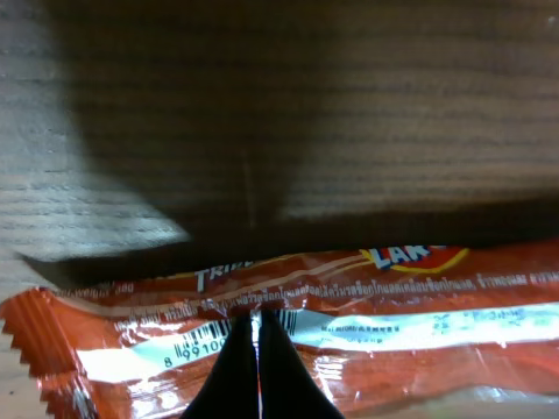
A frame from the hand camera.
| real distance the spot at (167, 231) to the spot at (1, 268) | 0.04 m |
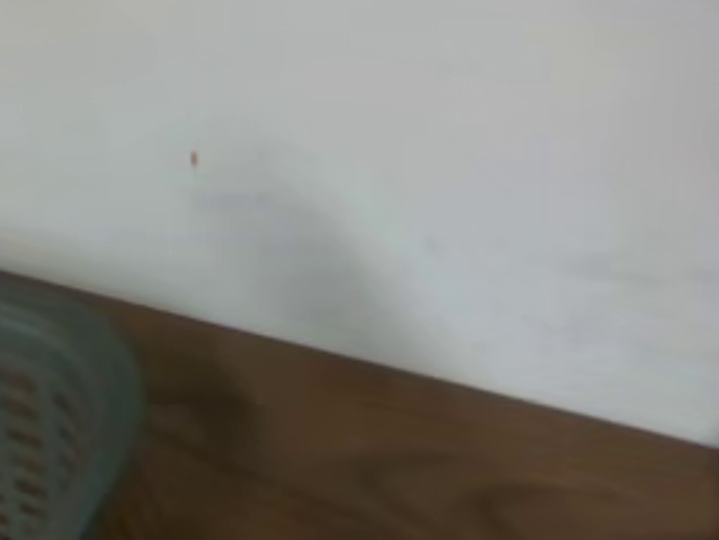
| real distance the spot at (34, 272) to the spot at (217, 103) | 0.28 m |
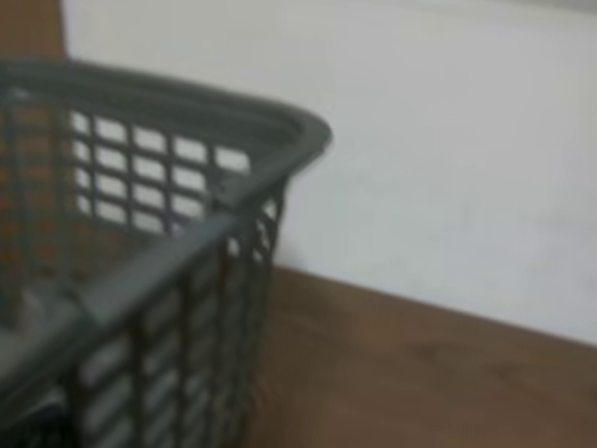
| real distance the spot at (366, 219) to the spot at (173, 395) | 0.45 m |
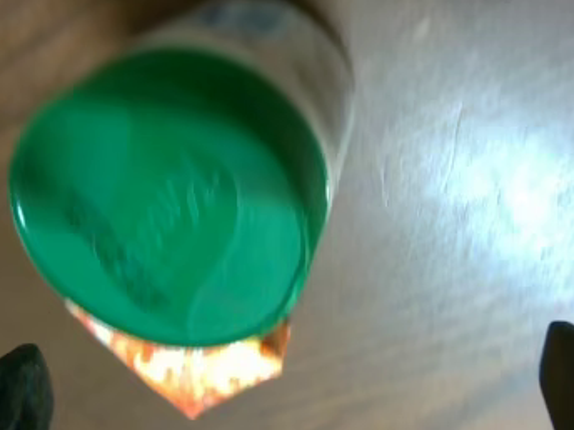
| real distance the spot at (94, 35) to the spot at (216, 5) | 0.05 m |
